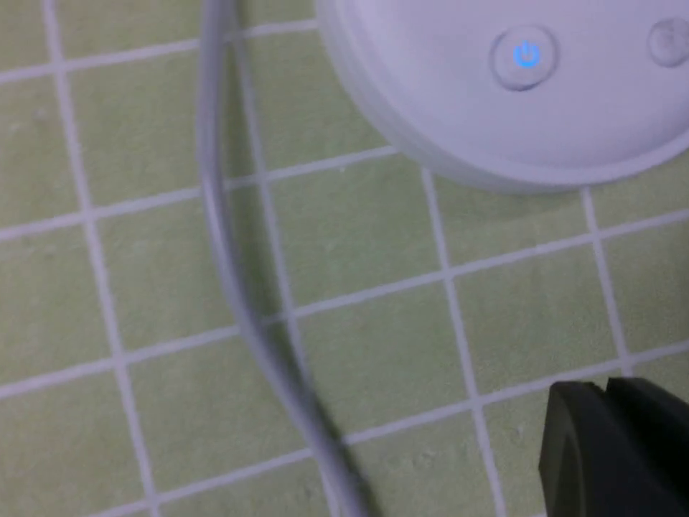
camera to the blue-lit power button at pixel [525, 56] distance pls
A. 32.3cm B. 62.8cm C. 16.6cm
-> C
Is the surface at [321, 449] more than 40cm from where the picture was taken?
A. No B. Yes
-> A
which one is more distant the surface at [67, 334] or the surface at [586, 419]
A. the surface at [67, 334] B. the surface at [586, 419]
-> A
